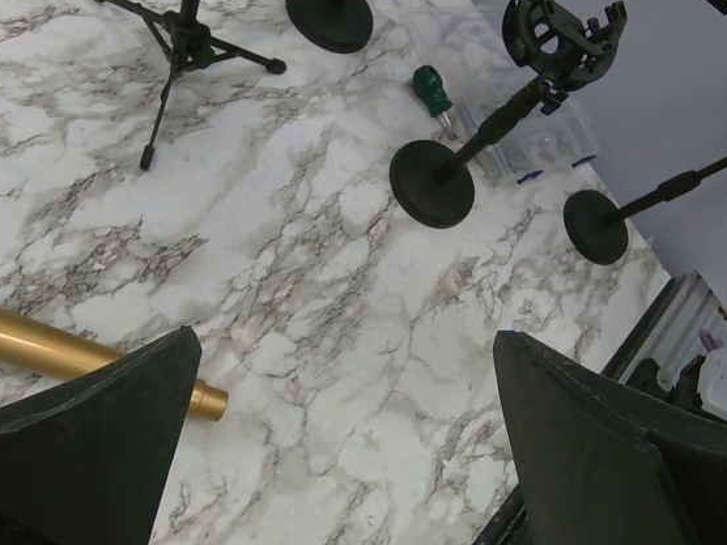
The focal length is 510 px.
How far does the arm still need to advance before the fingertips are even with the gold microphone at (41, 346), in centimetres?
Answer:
10.7 centimetres
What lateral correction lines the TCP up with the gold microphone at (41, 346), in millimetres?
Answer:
220 millimetres left
